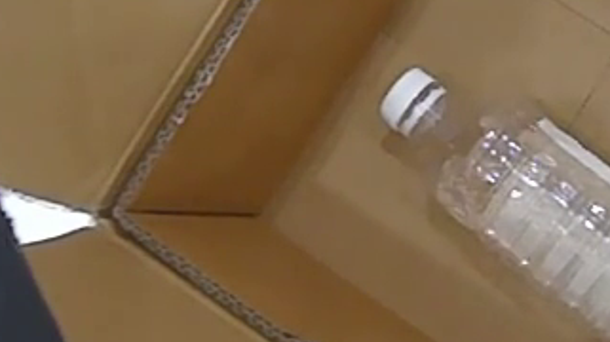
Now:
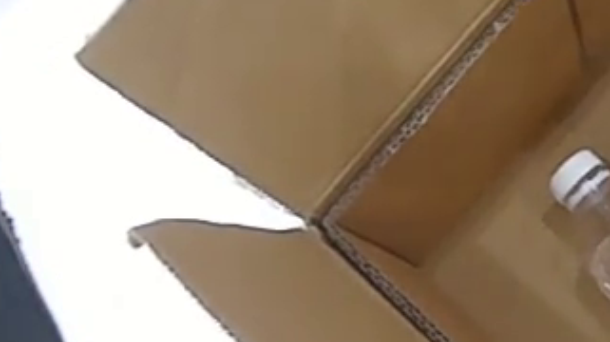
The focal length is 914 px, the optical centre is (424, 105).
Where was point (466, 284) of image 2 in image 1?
[311, 225]
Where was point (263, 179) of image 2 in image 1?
[29, 181]
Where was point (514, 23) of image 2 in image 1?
out of view
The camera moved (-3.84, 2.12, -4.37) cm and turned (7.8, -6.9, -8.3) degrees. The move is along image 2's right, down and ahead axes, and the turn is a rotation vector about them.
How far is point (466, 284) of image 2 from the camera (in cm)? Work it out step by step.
In image 1: (311, 225)
Lens distortion: small
Corrected for the turn = (311, 225) rotated by (-7.8, 6.9, 8.3) degrees = (394, 343)
Shift in x = 394 - 466 = -72 px
Pixels from centre = 394 - 424 = -30 px
Depth = (focal length * move right - pixels from centre * move ahead) / shift = (914 * (-3.84) - (-30) * (-4.37)) / (-72) = (-3509.76 - 131.1) / (-72) = -3640.86 / (-72) = 50.6 cm
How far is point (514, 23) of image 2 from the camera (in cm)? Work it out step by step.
In image 1: out of view, so can't triangulate
Depth ≈ 38.7 cm
